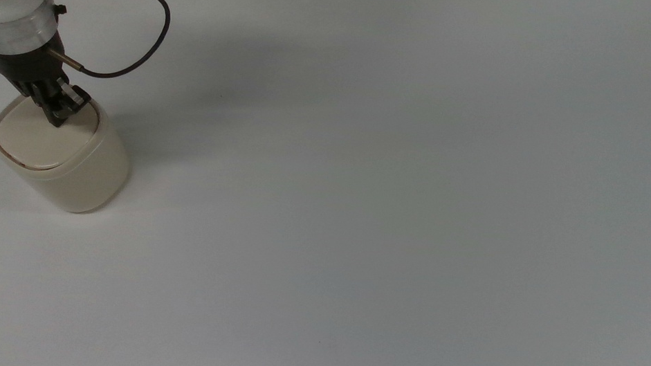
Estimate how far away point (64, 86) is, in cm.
70.8
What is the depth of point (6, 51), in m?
0.62
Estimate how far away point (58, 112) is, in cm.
74.8
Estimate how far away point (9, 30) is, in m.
0.59
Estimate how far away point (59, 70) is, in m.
0.69
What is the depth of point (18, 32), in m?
0.60
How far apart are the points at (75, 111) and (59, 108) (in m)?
0.04
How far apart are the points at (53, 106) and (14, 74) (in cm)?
9.4
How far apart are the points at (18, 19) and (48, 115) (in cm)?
21.3
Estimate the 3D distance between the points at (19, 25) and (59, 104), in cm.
17.2
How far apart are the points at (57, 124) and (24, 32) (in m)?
0.21
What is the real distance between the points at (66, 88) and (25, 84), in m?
0.05
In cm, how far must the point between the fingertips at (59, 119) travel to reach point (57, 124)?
1.5
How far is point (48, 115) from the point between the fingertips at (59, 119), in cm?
2.4
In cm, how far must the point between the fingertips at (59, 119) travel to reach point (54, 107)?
5.2
